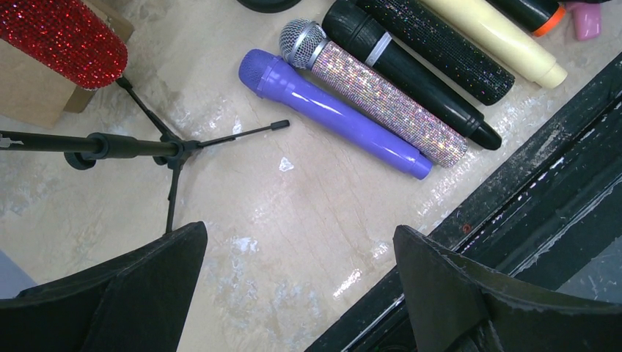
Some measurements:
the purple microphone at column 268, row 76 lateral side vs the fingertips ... left
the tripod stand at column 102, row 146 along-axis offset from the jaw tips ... 9 cm
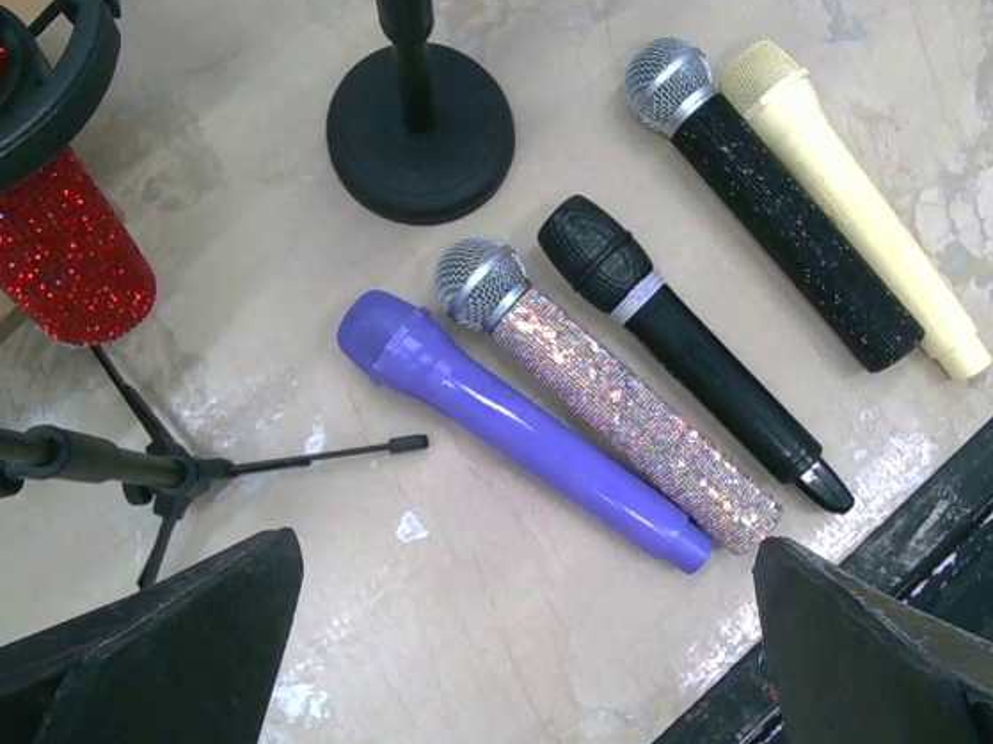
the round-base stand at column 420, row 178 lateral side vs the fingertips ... left
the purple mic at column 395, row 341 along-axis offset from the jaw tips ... 21 cm
